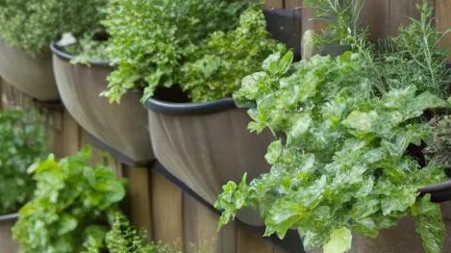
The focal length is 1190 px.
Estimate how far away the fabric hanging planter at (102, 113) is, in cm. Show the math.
Endpoints: (50, 50), (154, 159)
Actual size ~ 32.9 cm
Size in pixels = sqrt((154 - 50)**2 + (159 - 50)**2) = 151 px
Depth = focal length * actual size / size in pixels = 1190 * 32.9 / 151 = 259.3 cm
